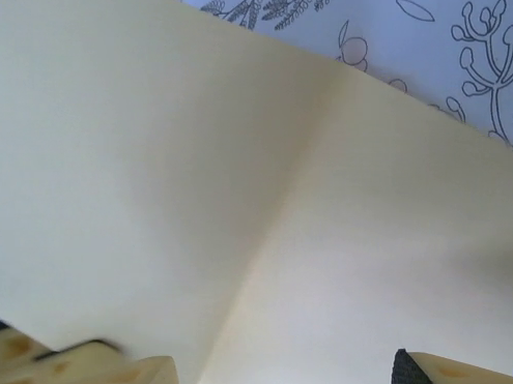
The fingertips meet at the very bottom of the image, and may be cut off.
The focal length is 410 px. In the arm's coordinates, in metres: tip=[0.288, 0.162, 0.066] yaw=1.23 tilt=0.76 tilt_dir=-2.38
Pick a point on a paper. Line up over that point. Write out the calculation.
Paper: pixel (419, 234)
Going straight down, the gripper lands at: (393, 308)
Gap right in the picture ≈ 0.009 m
Gap up in the picture ≈ 0.026 m
Picture right, in the arm's axes = (cos(yaw), sin(yaw)) = (cos(1.23), sin(1.23)) = (0.334, 0.942)
Picture up, in the arm's axes = (-sin(yaw), cos(yaw)) = (-0.942, 0.334)
Move = gap right * picture right + gap up * picture up = 0.009 * (0.334, 0.942) + 0.026 * (-0.942, 0.334) = (-0.021, 0.017) m
Goal = tip + move = (0.288, 0.162) + (-0.021, 0.017) = (0.267, 0.179) m
Distance to move = sqrt((-0.021)^2 + 0.017^2) = 0.027 m
Lined up to begin with (within 0.02 m)? 0.027 >= 0.02, so no
